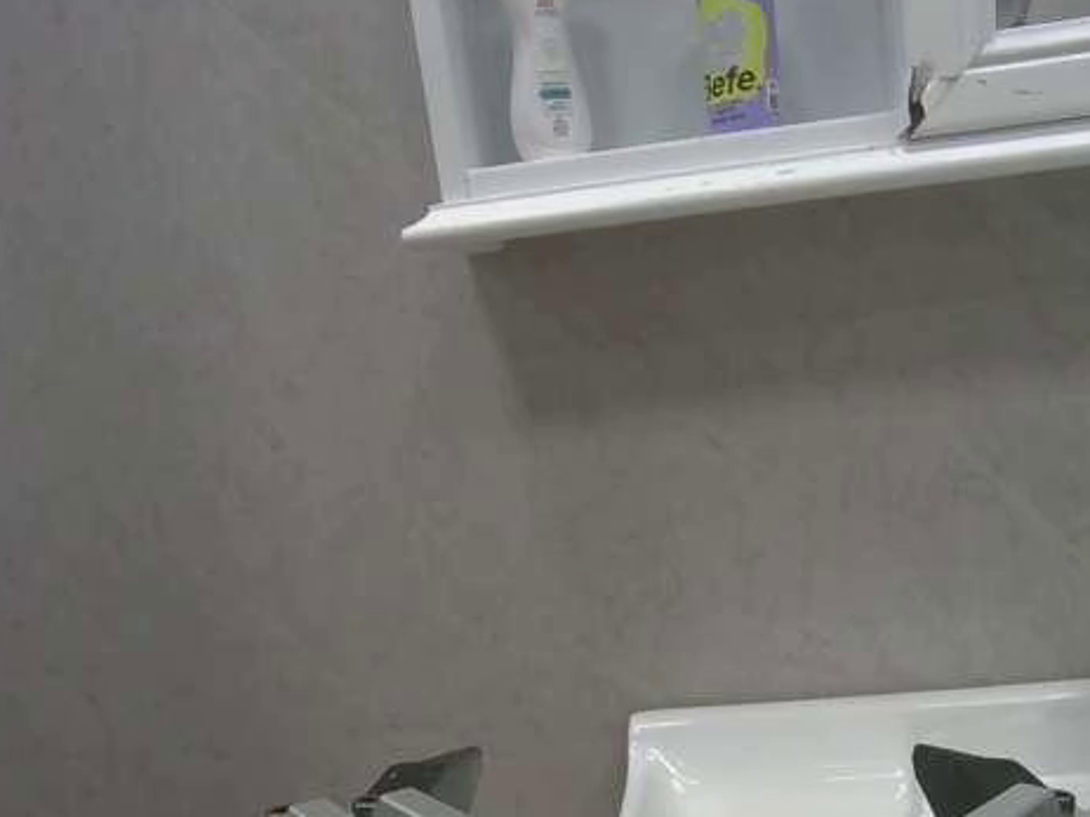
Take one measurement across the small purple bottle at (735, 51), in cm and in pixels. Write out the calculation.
Physical size: about 4.1 cm
Edges: (704, 54), (774, 49)
Apparent size = sqrt((774 - 704)^2 + (54 - 49)^2) = 70 px
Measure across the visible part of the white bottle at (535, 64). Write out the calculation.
Physical size: about 3.9 cm
Edges: (513, 67), (576, 61)
Apparent size = sqrt((576 - 513)^2 + (67 - 61)^2) = 63 px
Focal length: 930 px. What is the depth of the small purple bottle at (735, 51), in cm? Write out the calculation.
Distance from the camera = focal length * physical size / apparent size = 930 * 4.1 / 70 = 54.5 cm
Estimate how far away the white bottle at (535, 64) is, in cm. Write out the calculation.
Distance from the camera = focal length * physical size / apparent size = 930 * 3.9 / 63 = 57.6 cm
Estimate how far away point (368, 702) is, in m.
0.771
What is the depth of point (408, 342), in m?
0.684
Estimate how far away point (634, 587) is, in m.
0.719
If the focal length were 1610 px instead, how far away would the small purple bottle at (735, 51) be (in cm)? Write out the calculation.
Distance from the camera = focal length * physical size / apparent size = 1610 * 4.1 / 70 = 94.3 cm
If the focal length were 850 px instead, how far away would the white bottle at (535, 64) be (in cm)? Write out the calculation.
Distance from the camera = focal length * physical size / apparent size = 850 * 3.9 / 63 = 52.6 cm
